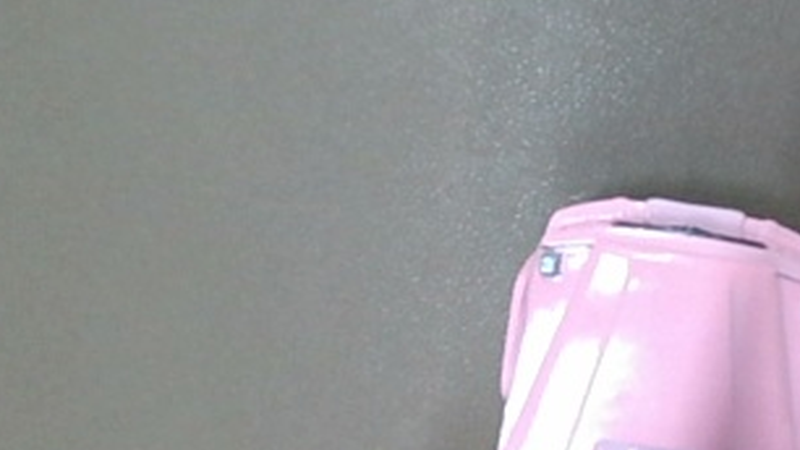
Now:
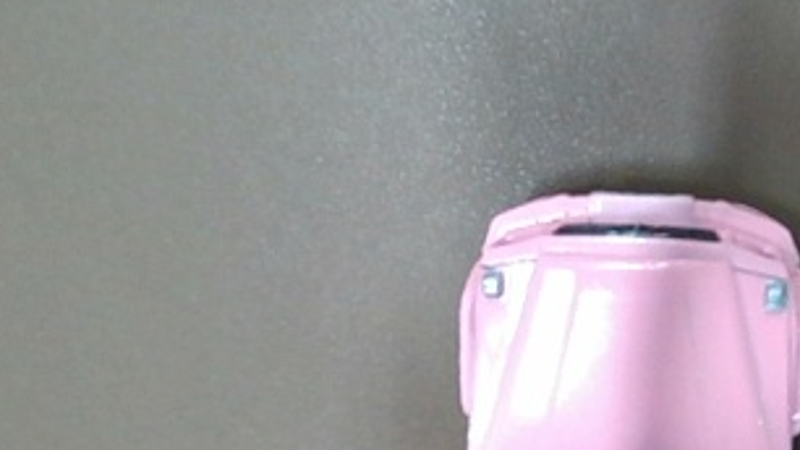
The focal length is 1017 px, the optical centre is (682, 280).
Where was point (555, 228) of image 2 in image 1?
moved
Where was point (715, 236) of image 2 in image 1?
moved
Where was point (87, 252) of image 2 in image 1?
out of view
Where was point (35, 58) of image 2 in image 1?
out of view
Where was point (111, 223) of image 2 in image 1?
out of view
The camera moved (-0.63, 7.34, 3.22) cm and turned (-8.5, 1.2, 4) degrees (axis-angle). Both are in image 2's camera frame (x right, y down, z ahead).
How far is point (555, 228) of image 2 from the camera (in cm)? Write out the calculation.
In image 1: it moved, so can't triangulate
Estimated depth ≈ 14.6 cm
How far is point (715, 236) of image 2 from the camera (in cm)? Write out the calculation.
In image 1: it moved, so can't triangulate
Estimated depth ≈ 14.4 cm
